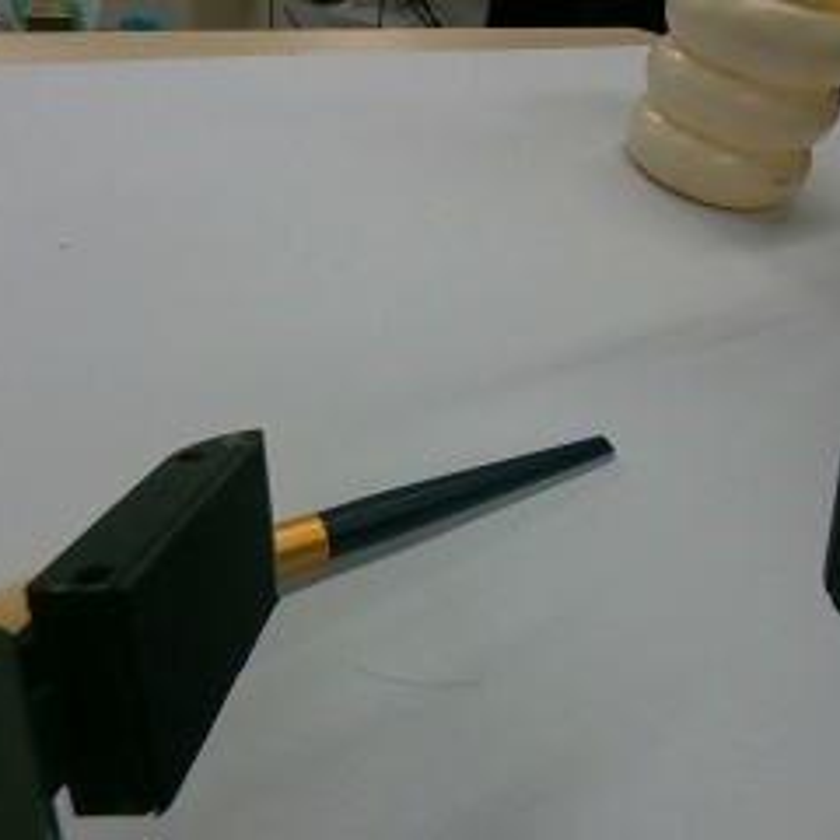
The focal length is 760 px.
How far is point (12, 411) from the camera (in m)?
0.217
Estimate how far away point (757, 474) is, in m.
0.264
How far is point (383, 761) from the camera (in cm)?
17.0
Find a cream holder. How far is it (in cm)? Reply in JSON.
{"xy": [754, 61], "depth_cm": 35.1}
